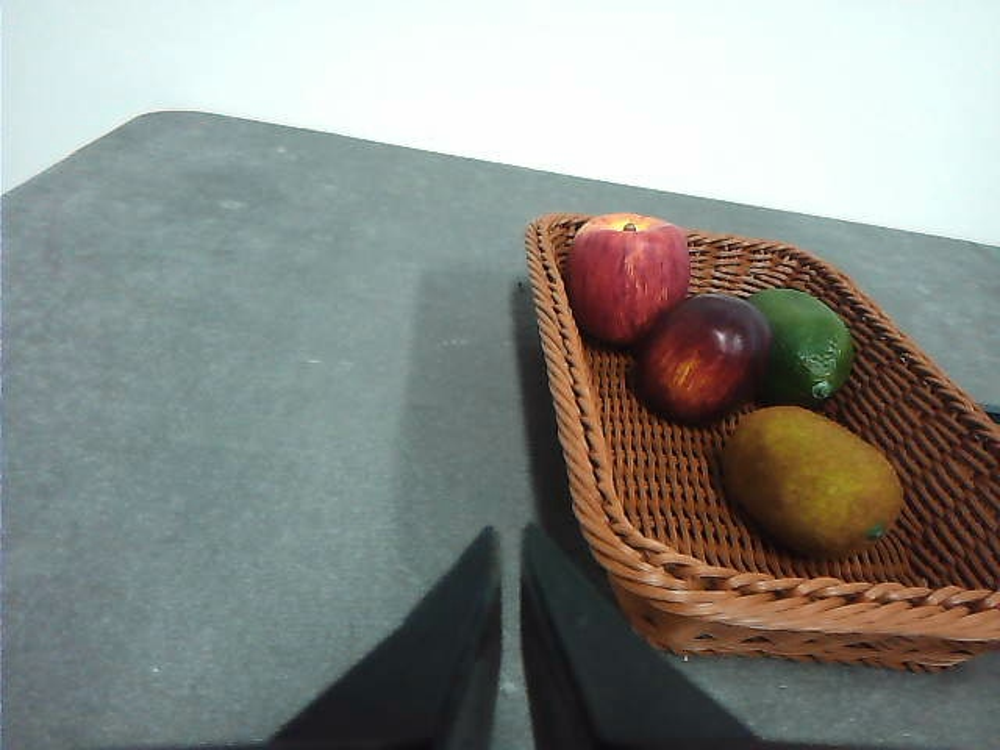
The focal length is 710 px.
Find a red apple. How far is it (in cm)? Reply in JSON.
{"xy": [627, 264], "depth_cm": 36.6}
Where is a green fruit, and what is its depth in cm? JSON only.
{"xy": [817, 485], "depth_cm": 26.5}
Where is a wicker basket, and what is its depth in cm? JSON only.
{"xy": [699, 585], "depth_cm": 20.2}
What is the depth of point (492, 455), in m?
0.32
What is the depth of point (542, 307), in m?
0.33
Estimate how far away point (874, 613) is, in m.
0.20
